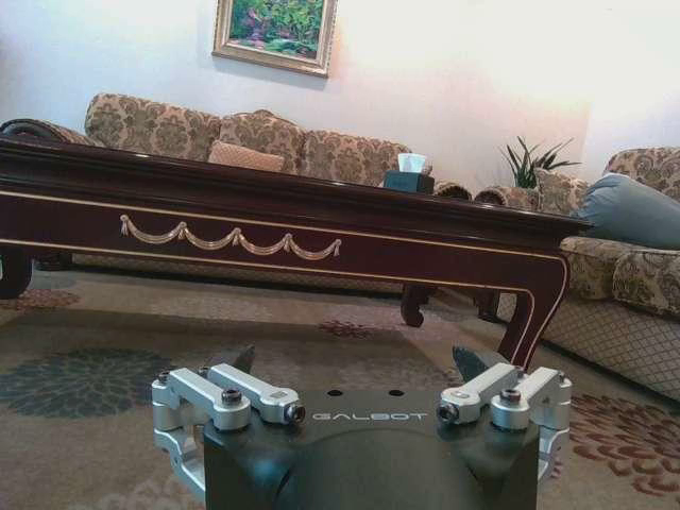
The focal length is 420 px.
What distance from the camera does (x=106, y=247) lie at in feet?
2.730

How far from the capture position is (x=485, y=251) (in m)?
1.008

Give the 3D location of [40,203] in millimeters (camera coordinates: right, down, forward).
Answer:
(-564, -105, 794)

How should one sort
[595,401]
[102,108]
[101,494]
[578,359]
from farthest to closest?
[102,108]
[578,359]
[595,401]
[101,494]

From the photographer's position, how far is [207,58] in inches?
109.49

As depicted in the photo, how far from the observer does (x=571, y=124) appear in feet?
11.180

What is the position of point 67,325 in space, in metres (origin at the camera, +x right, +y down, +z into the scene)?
(-0.815, 0.206, 1.262)

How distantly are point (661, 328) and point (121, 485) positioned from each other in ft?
4.684

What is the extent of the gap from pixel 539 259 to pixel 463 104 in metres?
2.506

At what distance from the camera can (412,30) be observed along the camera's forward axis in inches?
119.68

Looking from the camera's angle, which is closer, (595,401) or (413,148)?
(595,401)

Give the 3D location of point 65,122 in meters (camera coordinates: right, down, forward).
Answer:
(-1.722, -0.868, 2.644)

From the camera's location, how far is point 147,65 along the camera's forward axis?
2.709m

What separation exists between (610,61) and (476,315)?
261.5cm

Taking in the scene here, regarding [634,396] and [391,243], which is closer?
[391,243]

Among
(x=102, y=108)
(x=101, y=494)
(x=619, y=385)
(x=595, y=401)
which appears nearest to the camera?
(x=101, y=494)

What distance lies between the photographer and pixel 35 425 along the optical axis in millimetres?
752

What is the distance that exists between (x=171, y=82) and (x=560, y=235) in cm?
262.9

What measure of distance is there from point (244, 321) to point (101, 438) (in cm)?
82.2

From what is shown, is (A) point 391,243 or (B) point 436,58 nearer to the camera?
(A) point 391,243

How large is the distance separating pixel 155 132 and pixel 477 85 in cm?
236.3

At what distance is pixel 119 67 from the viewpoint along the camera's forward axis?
267.7 cm

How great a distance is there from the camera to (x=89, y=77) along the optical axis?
2.647 metres
